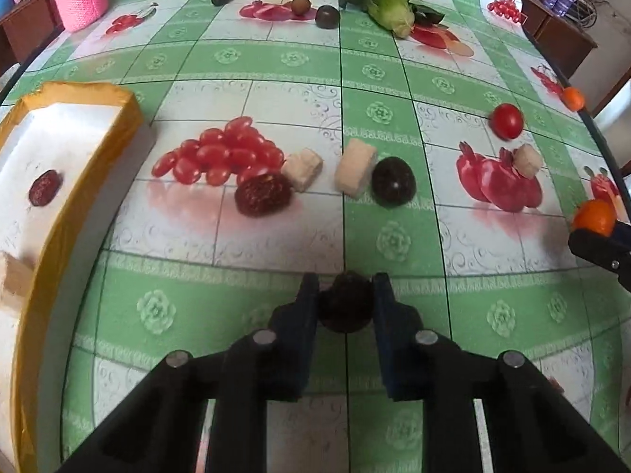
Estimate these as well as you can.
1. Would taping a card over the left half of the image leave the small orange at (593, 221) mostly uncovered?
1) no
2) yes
2)
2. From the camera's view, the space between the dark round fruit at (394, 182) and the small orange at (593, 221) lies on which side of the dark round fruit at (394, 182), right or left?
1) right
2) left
1)
